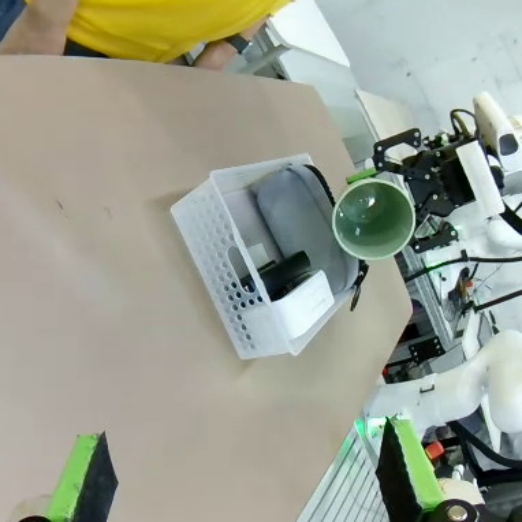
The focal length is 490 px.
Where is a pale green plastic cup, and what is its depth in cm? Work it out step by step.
Location: (373, 216)
Edges: (373, 179), (373, 258)
Size in pixels = 258 − 179 = 79 px
Actual size ≈ 8.7 cm
Depth = focal length × actual size ÷ size in pixels = 490 × 8.7 ÷ 79 = 54.0 cm
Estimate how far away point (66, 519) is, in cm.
9.7
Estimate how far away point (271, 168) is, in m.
0.648
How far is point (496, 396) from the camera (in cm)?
88.3
